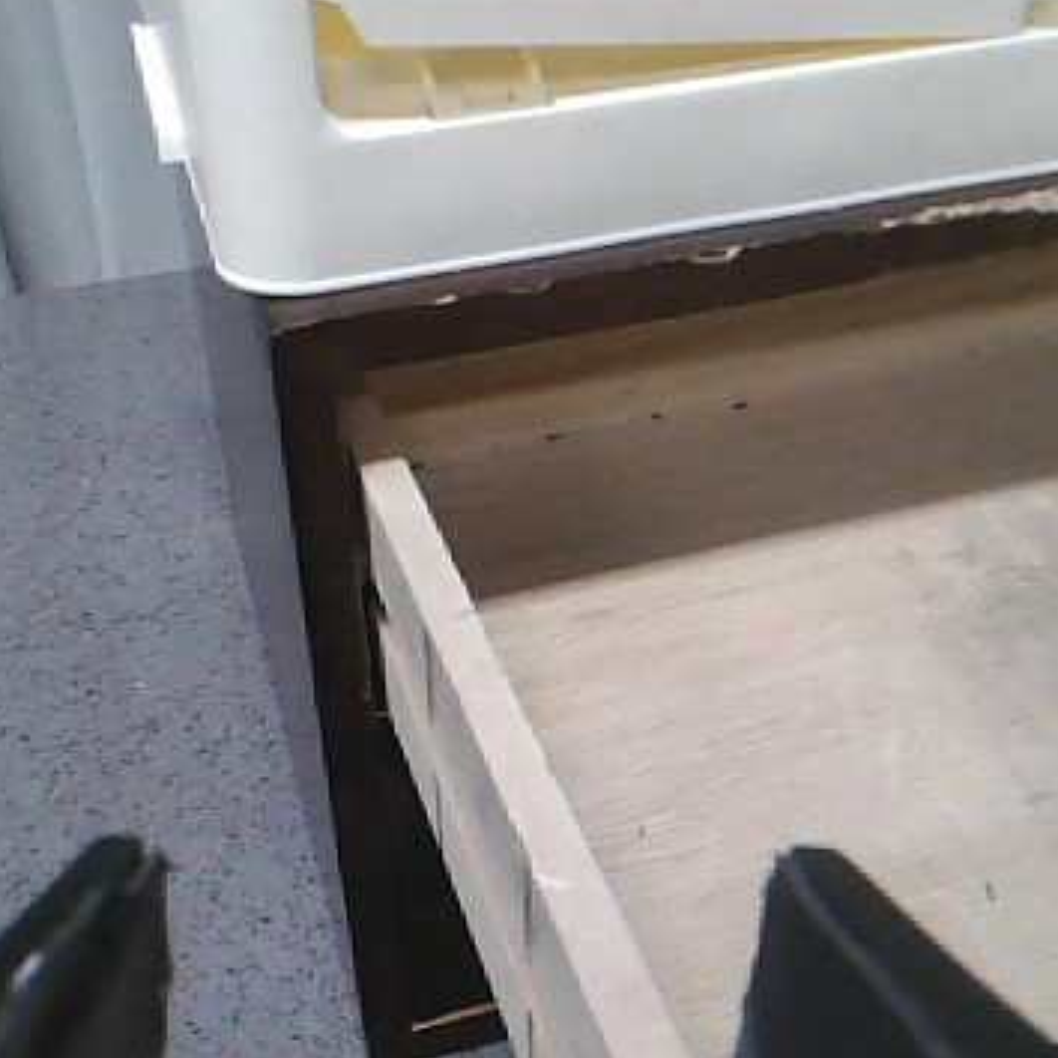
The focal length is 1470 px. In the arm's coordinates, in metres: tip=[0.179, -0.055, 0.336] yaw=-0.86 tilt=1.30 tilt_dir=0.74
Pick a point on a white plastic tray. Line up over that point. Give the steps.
White plastic tray: pixel (700, 79)
Going straight down, the gripper lands: below the picture
Offset right in the picture ≈ 0.043 m
Offset up in the picture ≈ 0.187 m
Picture right, in the arm's axes = (cos(yaw), sin(yaw)) = (cos(-0.86), sin(-0.86)) = (0.652, -0.758)
Picture up, in the arm's axes = (-sin(yaw), cos(yaw)) = (0.758, 0.652)
Move = offset right × picture right + offset up × picture up = 0.043 × (0.652, -0.758) + 0.187 × (0.758, 0.652) = (0.170, 0.089) m
New position = tip + move = (0.179, -0.055) + (0.170, 0.089) = (0.349, 0.034) m
Distance to move = √(0.170² + 0.089²) = 0.192 m
Lined up before the move (within 0.02 m)? 0.192 ≥ 0.02, so no
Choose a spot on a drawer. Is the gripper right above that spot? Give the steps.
Drawer: pixel (939, 676)
Going straight down, the gripper lands: below the picture
Offset right in the picture ≈ 0.092 m
Offset up in the picture ≈ 0.153 m
Picture right, in the arm's axes = (cos(yaw), sin(yaw)) = (cos(-0.86), sin(-0.86)) = (0.652, -0.758)
Picture up, in the arm's axes = (-sin(yaw), cos(yaw)) = (0.758, 0.652)
Move = offset right × picture right + offset up × picture up = 0.092 × (0.652, -0.758) + 0.153 × (0.758, 0.652) = (0.176, 0.030) m
New position = tip + move = (0.179, -0.055) + (0.176, 0.030) = (0.355, -0.025) m
Distance to move = √(0.176² + 0.030²) = 0.179 m
Lined up (within 0.02 m)? 0.179 ≥ 0.02, so no
